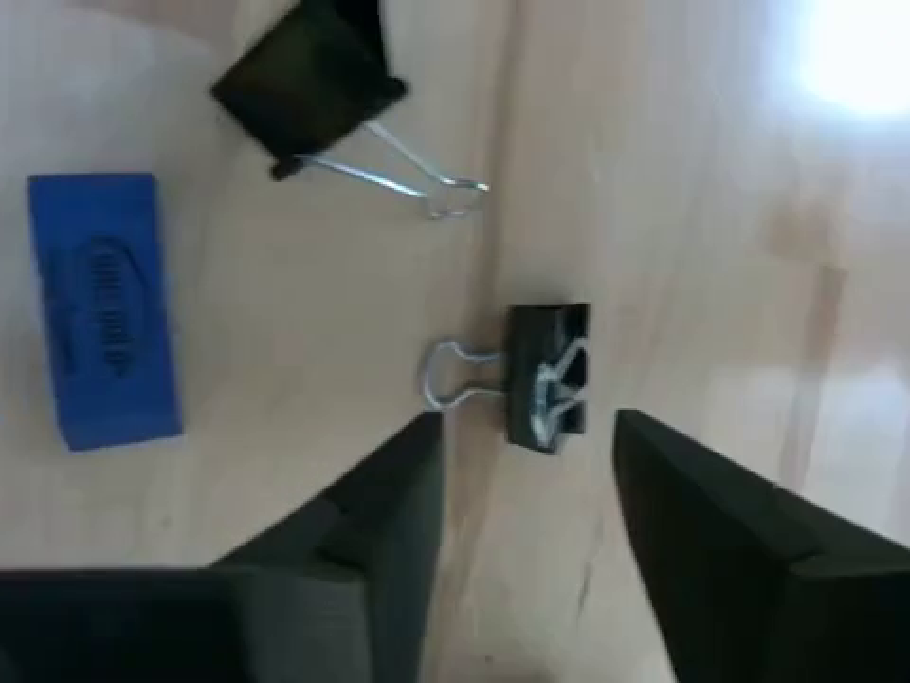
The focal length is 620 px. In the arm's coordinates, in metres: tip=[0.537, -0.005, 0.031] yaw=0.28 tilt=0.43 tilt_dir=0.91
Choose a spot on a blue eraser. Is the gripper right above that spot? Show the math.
Blue eraser: pixel (105, 302)
Where the gripper would land: (466, 398)
Offset right in the picture ≈ -0.072 m
Offset up in the picture ≈ 0.025 m
Picture right, in the arm's axes = (cos(yaw), sin(yaw)) = (cos(0.28), sin(0.28)) = (0.961, 0.276)
Picture up, in the arm's axes = (-sin(yaw), cos(yaw)) = (-0.276, 0.961)
Move = offset right · picture right + offset up · picture up = -0.072 · (0.961, 0.276) + 0.025 · (-0.276, 0.961) = (-0.076, 0.004) m
New position = tip + move = (0.537, -0.005) + (-0.076, 0.004) = (0.461, -0.001) m
Length of the move = √((-0.076)² + 0.004²) = 0.076 m
Lined up (within 0.02 m)? 0.076 ≥ 0.02, so no
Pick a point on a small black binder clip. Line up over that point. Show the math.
Small black binder clip: pixel (541, 376)
Where the gripper would land: (466, 398)
Offset right in the picture ≈ 0.014 m
Offset up in the picture ≈ 0.006 m
Picture right, in the arm's axes = (cos(yaw), sin(yaw)) = (cos(0.28), sin(0.28)) = (0.961, 0.276)
Picture up, in the arm's axes = (-sin(yaw), cos(yaw)) = (-0.276, 0.961)
Move = offset right · picture right + offset up · picture up = 0.014 · (0.961, 0.276) + 0.006 · (-0.276, 0.961) = (0.012, 0.010) m
New position = tip + move = (0.537, -0.005) + (0.012, 0.010) = (0.549, 0.005) m
Length of the move = √(0.012² + 0.010²) = 0.016 m
Lined up to begin with (within 0.02 m)? 0.016 < 0.02, so yes
